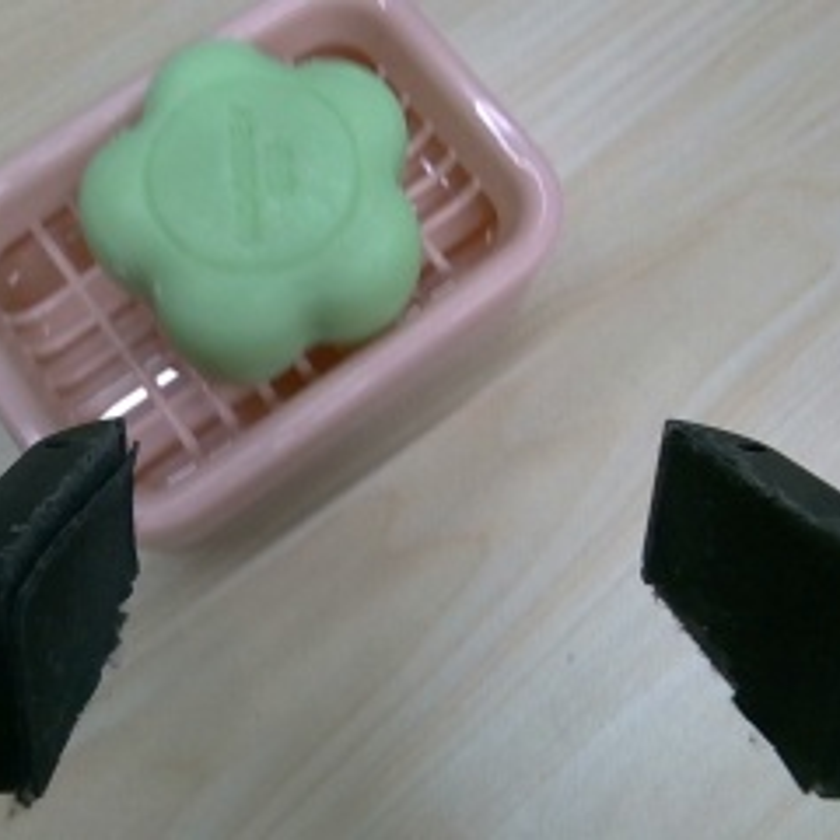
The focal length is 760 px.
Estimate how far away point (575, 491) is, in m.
0.178
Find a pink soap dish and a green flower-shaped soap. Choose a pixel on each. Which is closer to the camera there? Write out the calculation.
Pink soap dish: pixel (50, 330), depth ~ 16.6 cm
Green flower-shaped soap: pixel (250, 222), depth ~ 13.4 cm
Compare the depths: 13.4 < 16.6
Answer: green flower-shaped soap
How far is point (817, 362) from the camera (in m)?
0.185
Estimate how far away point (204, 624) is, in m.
0.170
